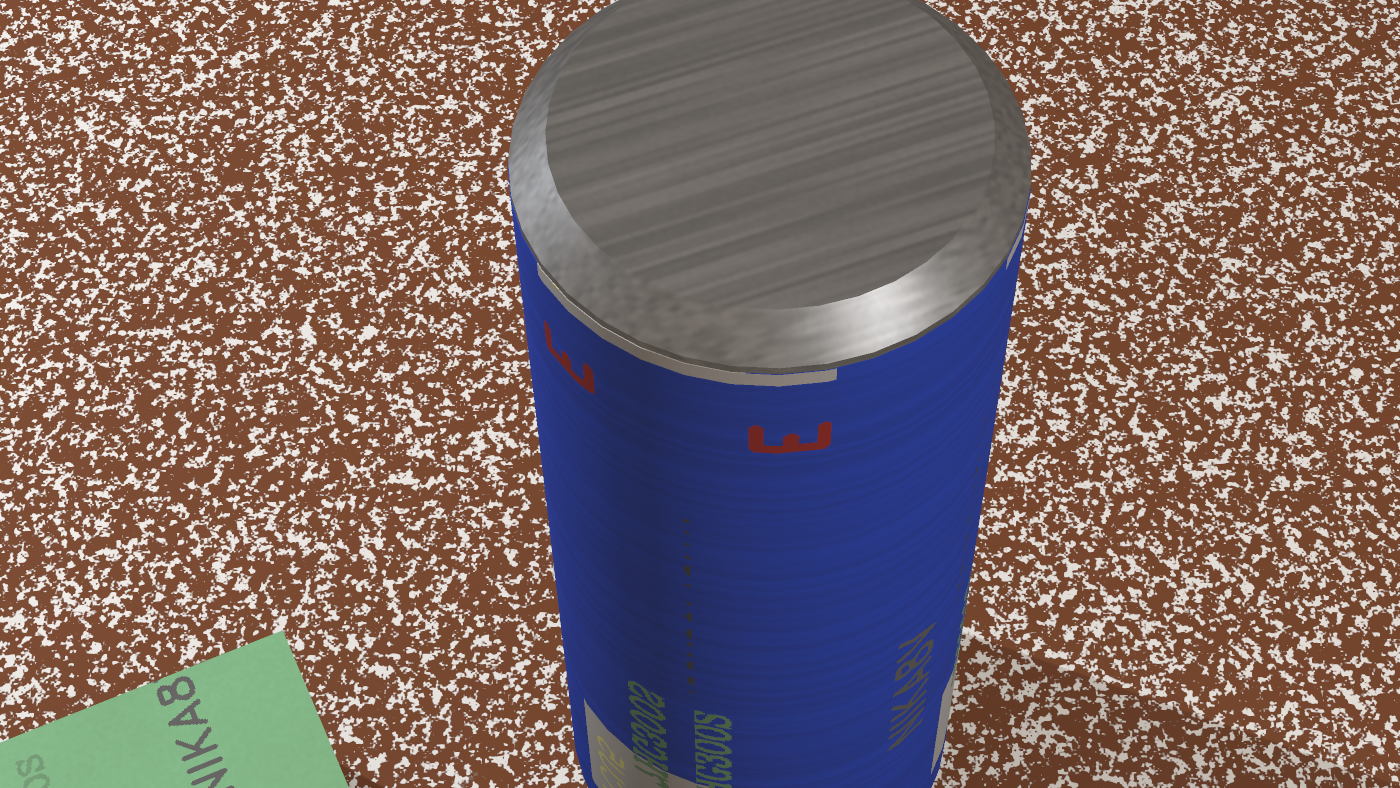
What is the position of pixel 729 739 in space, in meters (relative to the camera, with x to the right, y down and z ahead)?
(0.004, 0.042, 0.305)

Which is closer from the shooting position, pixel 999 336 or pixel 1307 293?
pixel 999 336

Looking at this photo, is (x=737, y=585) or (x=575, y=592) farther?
(x=575, y=592)

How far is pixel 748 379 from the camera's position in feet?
0.789

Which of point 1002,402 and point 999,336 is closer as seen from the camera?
point 999,336

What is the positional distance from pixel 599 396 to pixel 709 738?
6.7 cm

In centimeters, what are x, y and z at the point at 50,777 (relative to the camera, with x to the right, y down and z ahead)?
(-8.4, 5.0, 32.5)

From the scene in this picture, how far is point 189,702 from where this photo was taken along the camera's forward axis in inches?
13.03

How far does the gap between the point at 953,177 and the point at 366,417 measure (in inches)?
6.58

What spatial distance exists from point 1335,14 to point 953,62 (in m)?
0.205

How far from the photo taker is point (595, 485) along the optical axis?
0.271m

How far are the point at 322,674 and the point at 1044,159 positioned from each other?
5.86 inches

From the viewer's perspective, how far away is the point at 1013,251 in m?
0.249

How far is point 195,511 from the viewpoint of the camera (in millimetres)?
383

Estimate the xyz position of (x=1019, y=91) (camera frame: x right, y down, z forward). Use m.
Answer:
(0.055, -0.052, 0.429)

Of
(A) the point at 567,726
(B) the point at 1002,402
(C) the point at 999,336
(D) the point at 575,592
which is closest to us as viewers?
(C) the point at 999,336

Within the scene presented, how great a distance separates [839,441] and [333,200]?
0.186 metres

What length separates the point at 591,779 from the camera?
345mm

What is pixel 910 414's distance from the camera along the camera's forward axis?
252 mm

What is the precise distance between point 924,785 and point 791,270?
124 mm

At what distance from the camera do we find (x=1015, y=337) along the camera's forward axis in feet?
1.312

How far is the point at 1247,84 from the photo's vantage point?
1.408 feet

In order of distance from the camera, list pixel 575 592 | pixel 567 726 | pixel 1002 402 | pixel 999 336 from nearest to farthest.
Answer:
pixel 999 336 → pixel 575 592 → pixel 567 726 → pixel 1002 402
